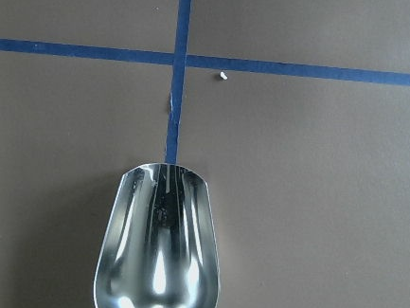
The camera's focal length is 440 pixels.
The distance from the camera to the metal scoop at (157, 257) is 34.8 centimeters.
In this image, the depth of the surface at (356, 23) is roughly 38.6 centimeters.
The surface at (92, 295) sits 36.7 centimeters from the camera.
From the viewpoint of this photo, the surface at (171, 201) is 36.0 centimeters away.
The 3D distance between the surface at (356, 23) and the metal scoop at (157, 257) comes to 25.8 centimeters.
